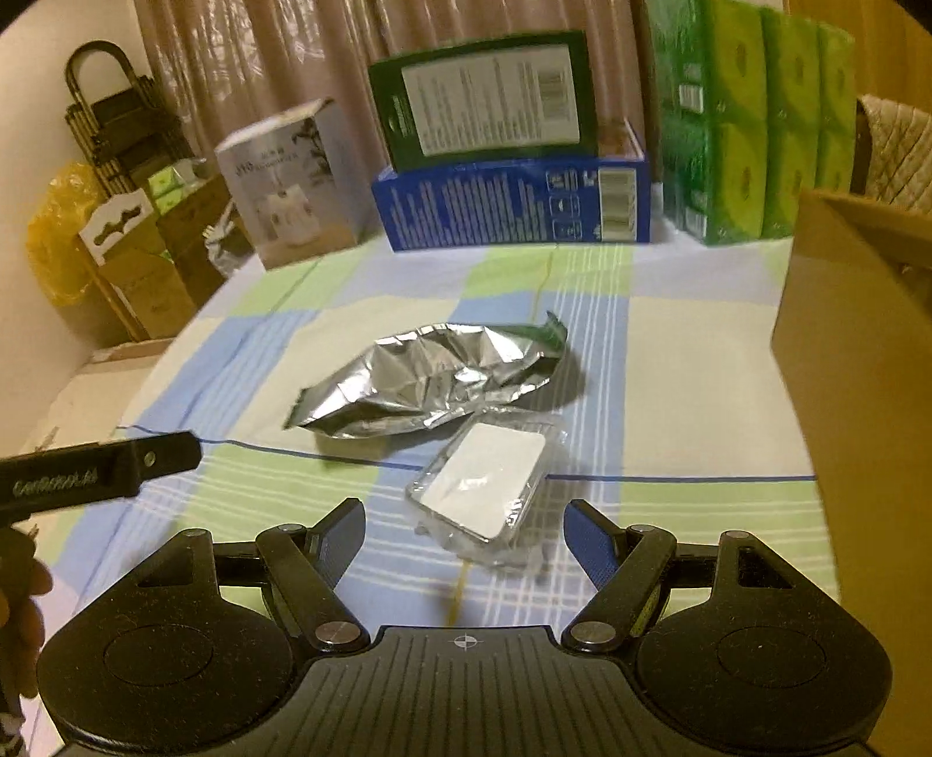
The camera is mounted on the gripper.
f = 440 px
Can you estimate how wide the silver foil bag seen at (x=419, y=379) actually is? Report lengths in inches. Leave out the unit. 2.5
